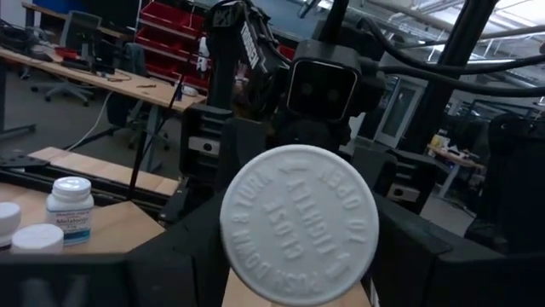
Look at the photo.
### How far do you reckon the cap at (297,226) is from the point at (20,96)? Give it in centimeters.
411.6cm.

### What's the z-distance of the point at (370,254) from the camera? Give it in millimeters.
74mm.

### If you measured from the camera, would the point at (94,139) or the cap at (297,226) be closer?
The cap at (297,226).

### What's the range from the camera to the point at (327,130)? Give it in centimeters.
20.3cm.

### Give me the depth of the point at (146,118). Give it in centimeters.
286.1cm.

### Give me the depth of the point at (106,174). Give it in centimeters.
60.9cm.

